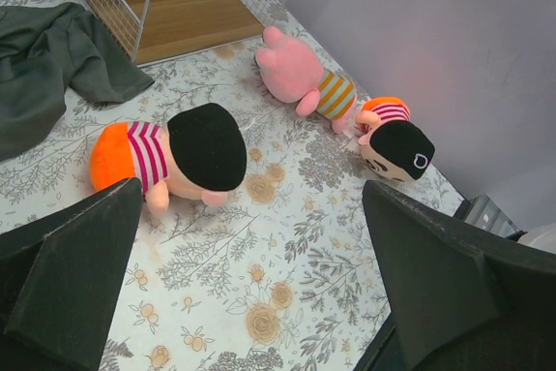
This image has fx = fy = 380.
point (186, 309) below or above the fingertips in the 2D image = Below
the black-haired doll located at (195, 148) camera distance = 16.1 in
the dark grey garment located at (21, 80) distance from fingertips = 15.7 in
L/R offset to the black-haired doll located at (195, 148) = Left 2.5 in
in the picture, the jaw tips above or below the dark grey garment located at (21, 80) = Below
